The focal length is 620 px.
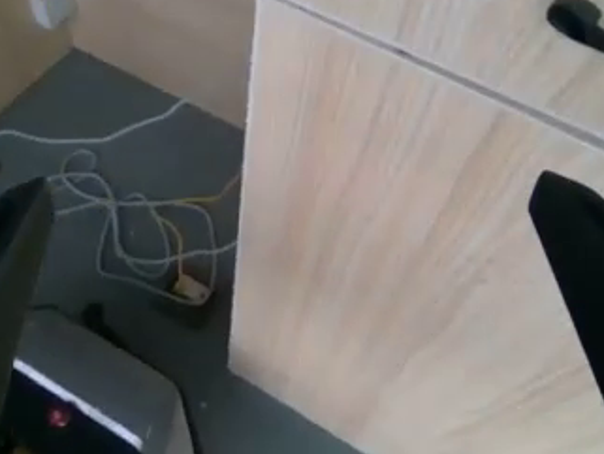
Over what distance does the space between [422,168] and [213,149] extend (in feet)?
2.959

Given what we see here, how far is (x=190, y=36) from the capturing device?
119.0 cm

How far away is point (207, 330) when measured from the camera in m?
1.116

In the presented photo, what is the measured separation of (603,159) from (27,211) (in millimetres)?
332

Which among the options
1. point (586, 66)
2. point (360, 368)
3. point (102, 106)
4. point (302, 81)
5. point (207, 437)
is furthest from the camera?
point (102, 106)

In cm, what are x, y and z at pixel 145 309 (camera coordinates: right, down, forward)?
(-29.0, 15.6, 112.5)

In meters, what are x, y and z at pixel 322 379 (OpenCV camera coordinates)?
(0.027, 0.212, 0.856)

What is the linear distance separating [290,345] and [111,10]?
2.714 feet

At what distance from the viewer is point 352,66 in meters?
0.386

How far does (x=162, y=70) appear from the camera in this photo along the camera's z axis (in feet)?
4.315

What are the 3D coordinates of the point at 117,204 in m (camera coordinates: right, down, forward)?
(-0.371, -0.044, 1.214)

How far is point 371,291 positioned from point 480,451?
31.5 cm

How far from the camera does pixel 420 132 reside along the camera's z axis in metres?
0.403

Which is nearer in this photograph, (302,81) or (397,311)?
(302,81)

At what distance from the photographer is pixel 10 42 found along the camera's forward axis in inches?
47.86

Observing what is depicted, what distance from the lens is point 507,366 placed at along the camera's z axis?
583mm

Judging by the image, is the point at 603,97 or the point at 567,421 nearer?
the point at 603,97

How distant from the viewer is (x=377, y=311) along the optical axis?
0.625 metres

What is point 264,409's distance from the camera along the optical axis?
3.454 feet

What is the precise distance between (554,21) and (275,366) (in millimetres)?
705

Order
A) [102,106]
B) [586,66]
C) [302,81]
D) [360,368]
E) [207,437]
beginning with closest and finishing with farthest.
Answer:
[586,66], [302,81], [360,368], [207,437], [102,106]

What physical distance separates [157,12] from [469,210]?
0.931 meters
